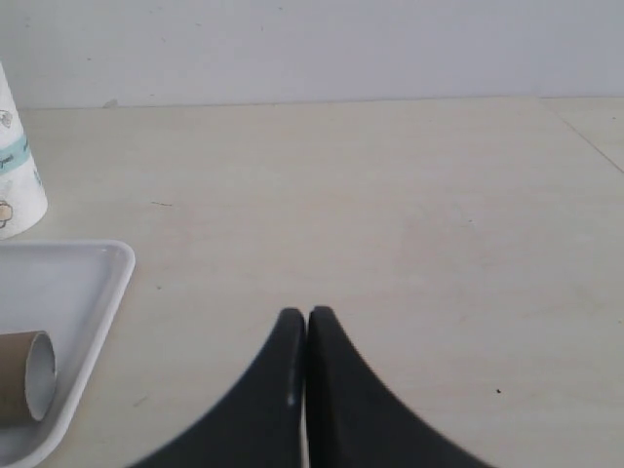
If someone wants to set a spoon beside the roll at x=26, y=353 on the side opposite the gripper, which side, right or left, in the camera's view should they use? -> left
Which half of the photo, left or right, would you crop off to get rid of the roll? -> left
